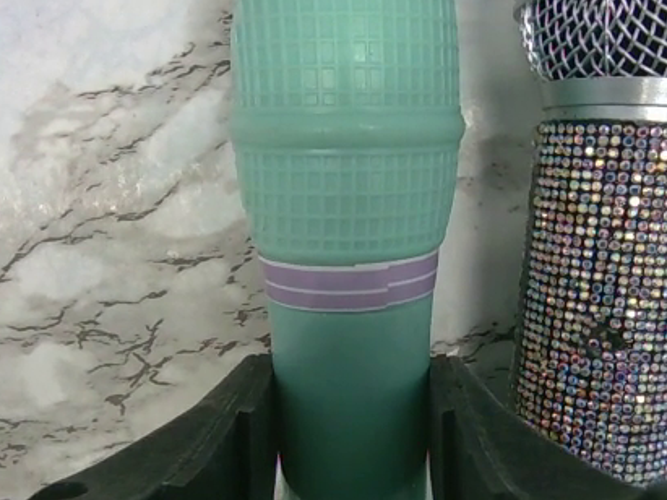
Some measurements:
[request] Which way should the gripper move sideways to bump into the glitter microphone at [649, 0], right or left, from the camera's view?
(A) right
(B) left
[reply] A
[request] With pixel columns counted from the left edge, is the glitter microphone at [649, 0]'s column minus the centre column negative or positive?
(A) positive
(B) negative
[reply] A
